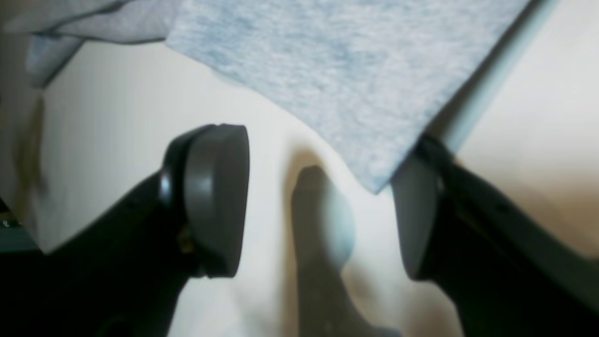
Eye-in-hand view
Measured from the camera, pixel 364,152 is 11.9 centimetres away.
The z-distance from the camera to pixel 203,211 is 8.2 centimetres.
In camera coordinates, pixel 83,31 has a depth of 31.0 centimetres.
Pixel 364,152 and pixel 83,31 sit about 30.0 centimetres from each other.
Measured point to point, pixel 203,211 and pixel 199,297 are 14.0 centimetres apart.
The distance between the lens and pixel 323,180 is 14.1 centimetres.
